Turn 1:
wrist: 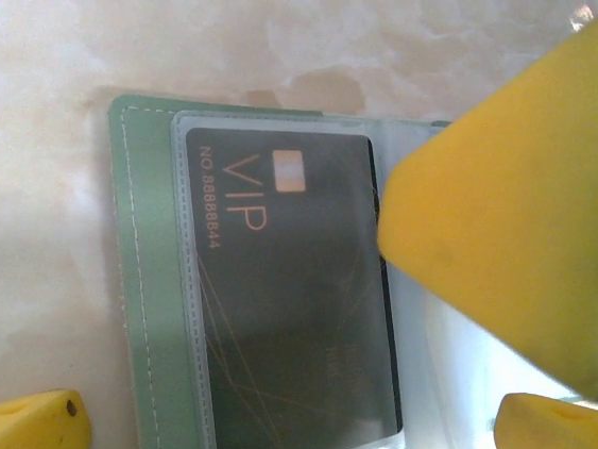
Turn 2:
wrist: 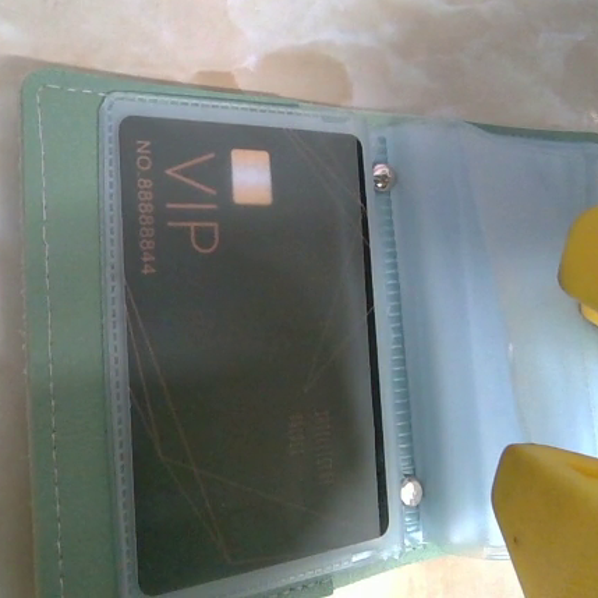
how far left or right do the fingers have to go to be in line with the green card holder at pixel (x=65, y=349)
Left 2.7 centimetres
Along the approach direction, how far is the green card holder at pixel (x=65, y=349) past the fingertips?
0.9 centimetres
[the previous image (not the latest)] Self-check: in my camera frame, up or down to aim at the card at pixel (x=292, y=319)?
Up
